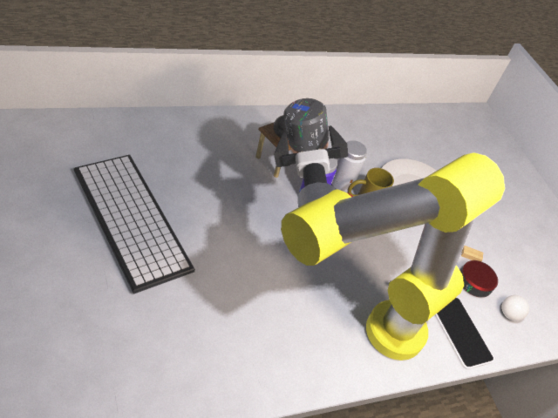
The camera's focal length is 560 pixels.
the jar at (x=350, y=165) range from camera: 1.3 m
depth to the spot at pixel (x=385, y=309): 1.1 m
the block at (x=472, y=253) camera range: 1.3 m
